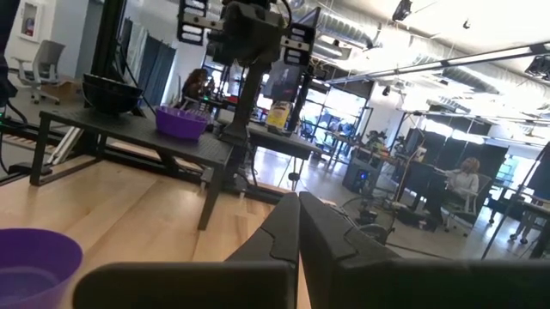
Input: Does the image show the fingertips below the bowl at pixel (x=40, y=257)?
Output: Nope.
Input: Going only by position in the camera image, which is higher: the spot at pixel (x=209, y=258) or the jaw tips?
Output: In the camera image, the jaw tips appear higher than the spot at pixel (x=209, y=258).
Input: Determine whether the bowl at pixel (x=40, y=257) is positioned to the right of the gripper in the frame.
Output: Nope.
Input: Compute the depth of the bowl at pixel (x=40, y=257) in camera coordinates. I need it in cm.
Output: About 31.6 cm from the camera.
